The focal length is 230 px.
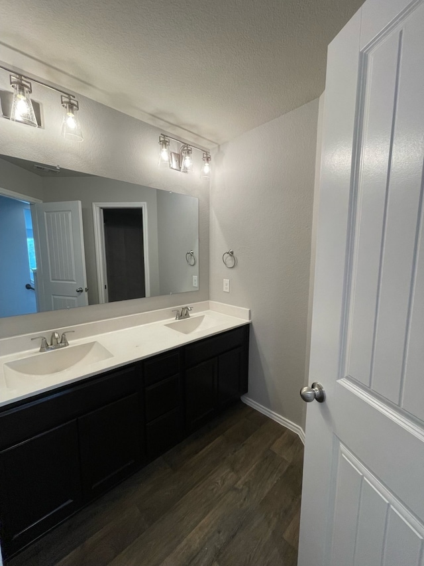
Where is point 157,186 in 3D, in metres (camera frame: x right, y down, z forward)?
(-0.46, -0.81, 1.95)

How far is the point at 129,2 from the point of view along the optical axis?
3.19ft

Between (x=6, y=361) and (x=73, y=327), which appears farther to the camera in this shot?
(x=73, y=327)

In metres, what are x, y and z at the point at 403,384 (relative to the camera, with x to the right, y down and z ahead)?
(0.43, 0.23, 0.52)

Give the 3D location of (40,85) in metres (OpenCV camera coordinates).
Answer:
(-1.00, -1.14, 1.35)

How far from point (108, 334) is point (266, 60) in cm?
194

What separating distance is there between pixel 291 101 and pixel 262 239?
0.94m

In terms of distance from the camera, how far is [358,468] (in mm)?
650

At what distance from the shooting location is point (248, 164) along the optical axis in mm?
1950

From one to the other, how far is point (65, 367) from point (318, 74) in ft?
7.50

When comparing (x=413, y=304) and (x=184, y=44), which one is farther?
(x=184, y=44)

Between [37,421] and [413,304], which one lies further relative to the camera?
[37,421]

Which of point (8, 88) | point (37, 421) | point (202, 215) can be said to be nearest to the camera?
point (37, 421)

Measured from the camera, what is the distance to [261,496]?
136 cm

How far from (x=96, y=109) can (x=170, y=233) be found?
3.21ft

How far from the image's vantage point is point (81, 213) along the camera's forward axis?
1.58 meters

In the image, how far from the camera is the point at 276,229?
1823mm

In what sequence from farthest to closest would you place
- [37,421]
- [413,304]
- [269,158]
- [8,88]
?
[269,158] > [8,88] > [37,421] > [413,304]

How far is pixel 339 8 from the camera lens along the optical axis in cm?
99

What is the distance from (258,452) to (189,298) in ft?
4.39

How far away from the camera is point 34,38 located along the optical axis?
113 centimetres

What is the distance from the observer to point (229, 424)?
1.92 m

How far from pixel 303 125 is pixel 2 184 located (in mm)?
1904
